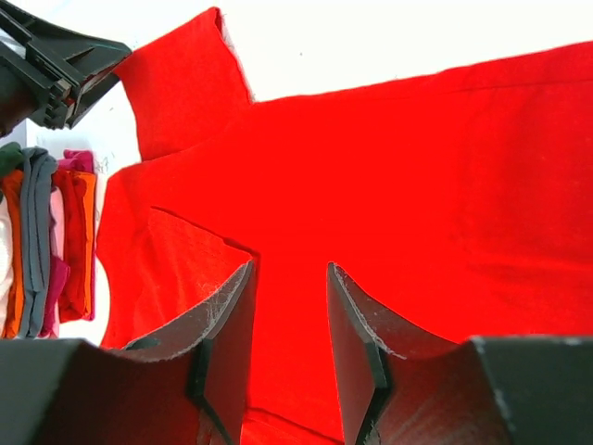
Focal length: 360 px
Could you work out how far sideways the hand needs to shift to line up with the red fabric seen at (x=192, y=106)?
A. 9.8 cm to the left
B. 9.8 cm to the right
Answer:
A.
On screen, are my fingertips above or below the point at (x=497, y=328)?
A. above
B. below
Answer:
A.
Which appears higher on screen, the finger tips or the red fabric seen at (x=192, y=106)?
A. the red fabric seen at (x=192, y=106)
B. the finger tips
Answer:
A.
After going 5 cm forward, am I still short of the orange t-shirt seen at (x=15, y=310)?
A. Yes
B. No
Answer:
A.
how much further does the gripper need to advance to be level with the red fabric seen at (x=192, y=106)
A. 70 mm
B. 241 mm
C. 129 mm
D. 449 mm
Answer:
B.
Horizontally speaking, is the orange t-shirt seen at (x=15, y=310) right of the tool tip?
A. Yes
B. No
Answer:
B.
